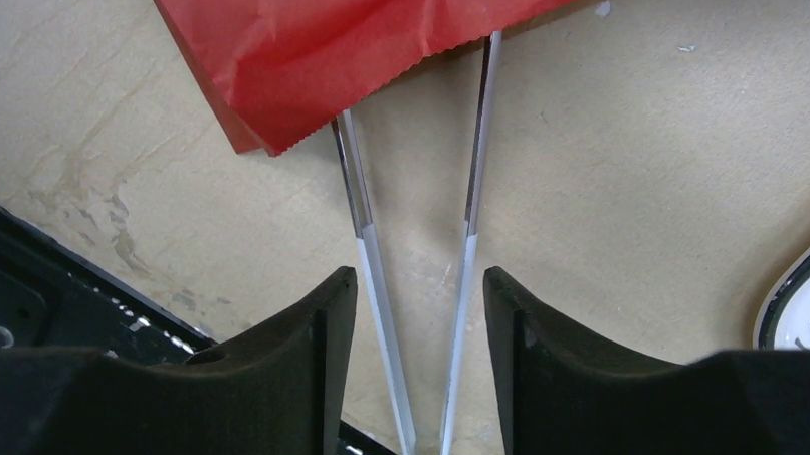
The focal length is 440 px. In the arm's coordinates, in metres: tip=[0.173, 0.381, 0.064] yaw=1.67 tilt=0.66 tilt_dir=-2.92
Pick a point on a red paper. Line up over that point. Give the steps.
Red paper: pixel (293, 47)
Where the gripper would land: (432, 237)
Offset right in the image ≈ -0.028 m
Offset up in the image ≈ 0.070 m
Image right, in the arm's axes = (cos(yaw), sin(yaw)) = (cos(1.67), sin(1.67)) = (-0.099, 0.995)
Image up, in the arm's axes = (-sin(yaw), cos(yaw)) = (-0.995, -0.099)
Move = offset right * image right + offset up * image up = -0.028 * (-0.099, 0.995) + 0.070 * (-0.995, -0.099) = (-0.067, -0.035) m
Target = tip + move = (0.173, 0.381) + (-0.067, -0.035) = (0.106, 0.346) m
Distance to move = sqrt((-0.067)^2 + (-0.035)^2) = 0.076 m
Lined up before moving (within 0.02 m)? 0.076 >= 0.02, so no
